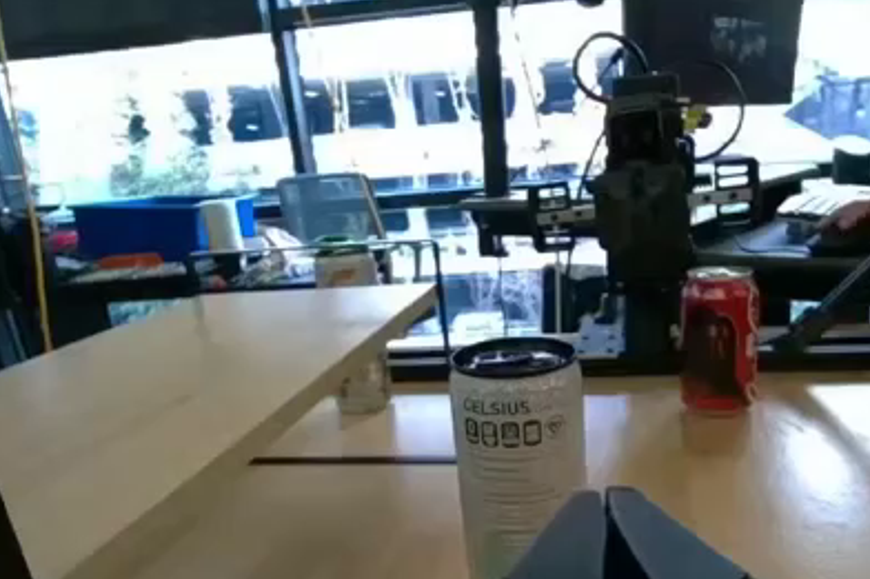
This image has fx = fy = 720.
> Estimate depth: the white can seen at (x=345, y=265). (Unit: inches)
26.1 in.
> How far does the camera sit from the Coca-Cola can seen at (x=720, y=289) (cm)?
59.1 cm.
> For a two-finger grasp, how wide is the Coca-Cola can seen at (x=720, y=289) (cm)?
6.1 cm.
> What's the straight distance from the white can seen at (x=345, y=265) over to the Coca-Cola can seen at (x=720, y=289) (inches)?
13.2 in.
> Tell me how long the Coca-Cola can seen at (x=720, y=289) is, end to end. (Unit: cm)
12.4 cm.
